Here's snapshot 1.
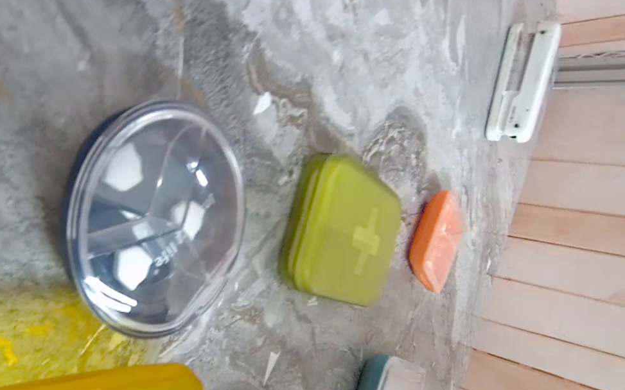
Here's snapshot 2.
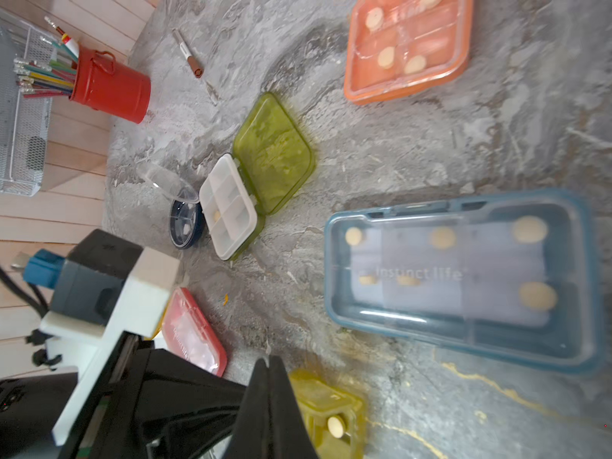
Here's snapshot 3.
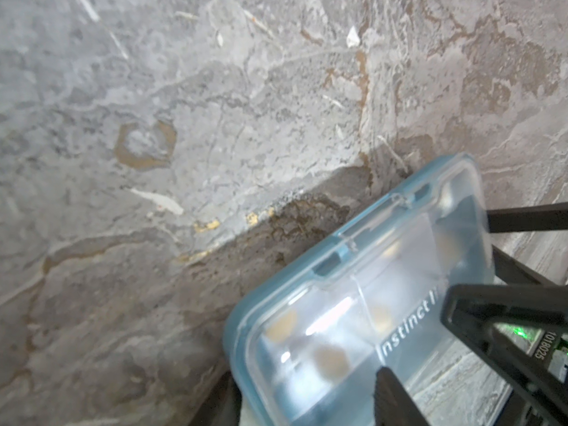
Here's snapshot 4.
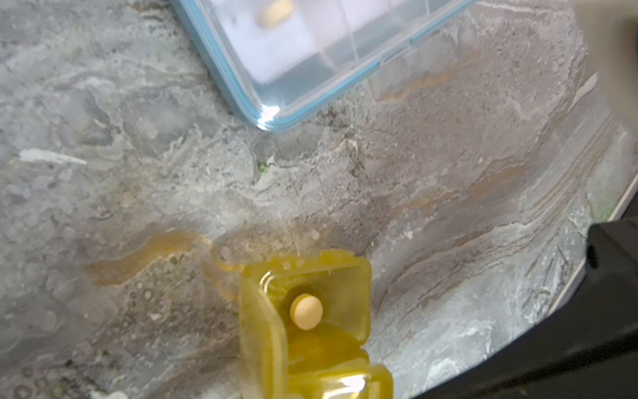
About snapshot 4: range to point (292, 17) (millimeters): 105
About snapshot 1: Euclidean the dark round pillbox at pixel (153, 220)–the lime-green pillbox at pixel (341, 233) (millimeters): 115
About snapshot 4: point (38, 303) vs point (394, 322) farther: point (394, 322)
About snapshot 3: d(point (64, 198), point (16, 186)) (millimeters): 8
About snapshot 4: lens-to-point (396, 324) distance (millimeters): 154
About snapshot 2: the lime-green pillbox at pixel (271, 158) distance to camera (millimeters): 246
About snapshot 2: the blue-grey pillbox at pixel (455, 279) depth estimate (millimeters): 152
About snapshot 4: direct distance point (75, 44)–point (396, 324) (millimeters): 140
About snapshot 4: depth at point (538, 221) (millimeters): 206
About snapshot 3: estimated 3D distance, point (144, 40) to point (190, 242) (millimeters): 47
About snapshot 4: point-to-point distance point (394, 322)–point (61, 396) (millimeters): 115
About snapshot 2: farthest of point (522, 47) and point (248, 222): point (248, 222)
